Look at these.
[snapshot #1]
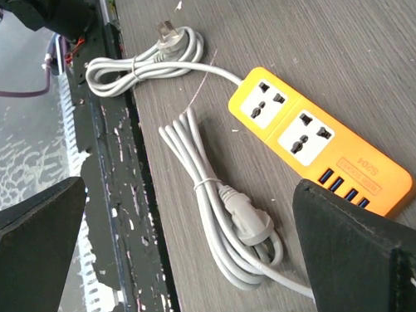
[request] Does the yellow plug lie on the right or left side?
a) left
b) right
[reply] b)
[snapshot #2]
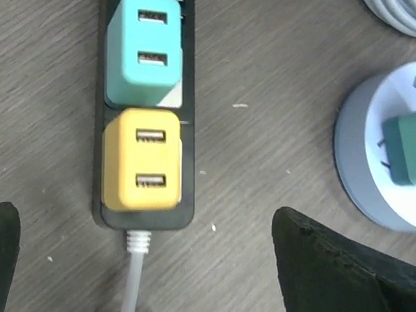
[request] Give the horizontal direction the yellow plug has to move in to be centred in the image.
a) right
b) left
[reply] a)
